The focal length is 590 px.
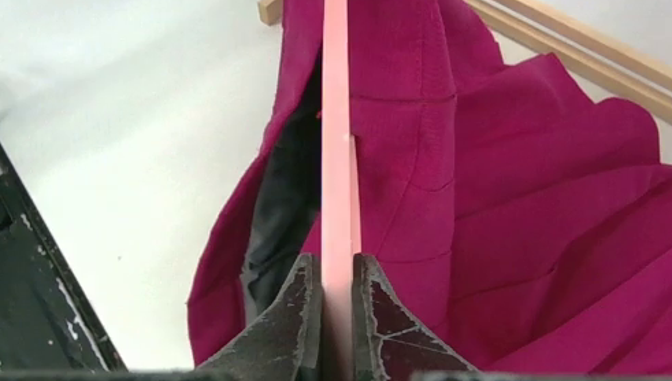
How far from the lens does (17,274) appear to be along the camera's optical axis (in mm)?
436

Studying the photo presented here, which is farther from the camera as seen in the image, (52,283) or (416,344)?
(52,283)

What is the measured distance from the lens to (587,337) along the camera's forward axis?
1.219 ft

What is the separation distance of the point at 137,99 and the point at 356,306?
1.539 ft

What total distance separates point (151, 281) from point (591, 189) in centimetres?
32.9

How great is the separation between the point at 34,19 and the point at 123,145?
19.9cm

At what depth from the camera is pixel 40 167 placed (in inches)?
19.32

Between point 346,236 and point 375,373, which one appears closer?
point 375,373

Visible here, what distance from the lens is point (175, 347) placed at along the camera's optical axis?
40.5 cm

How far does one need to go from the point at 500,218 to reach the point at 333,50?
11.49 inches

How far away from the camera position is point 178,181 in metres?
0.478

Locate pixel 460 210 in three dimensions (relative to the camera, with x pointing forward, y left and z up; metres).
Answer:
(0.424, -0.090, -0.014)

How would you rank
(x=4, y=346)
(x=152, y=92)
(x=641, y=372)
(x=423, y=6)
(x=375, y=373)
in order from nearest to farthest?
(x=375, y=373) → (x=423, y=6) → (x=641, y=372) → (x=4, y=346) → (x=152, y=92)

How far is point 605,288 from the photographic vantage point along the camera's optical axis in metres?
0.399

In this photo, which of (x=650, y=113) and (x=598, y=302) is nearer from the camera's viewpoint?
(x=598, y=302)

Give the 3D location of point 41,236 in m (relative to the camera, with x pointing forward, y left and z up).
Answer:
(0.460, 0.228, -0.036)

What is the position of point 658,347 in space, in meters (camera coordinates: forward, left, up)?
(0.375, -0.209, -0.101)

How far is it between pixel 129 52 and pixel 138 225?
0.191 m

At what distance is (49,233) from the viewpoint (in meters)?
0.460

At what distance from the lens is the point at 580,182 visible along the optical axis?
0.433 meters

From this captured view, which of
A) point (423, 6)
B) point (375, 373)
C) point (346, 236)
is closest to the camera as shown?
point (375, 373)

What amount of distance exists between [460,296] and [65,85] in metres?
0.396

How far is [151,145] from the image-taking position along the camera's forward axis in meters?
0.498
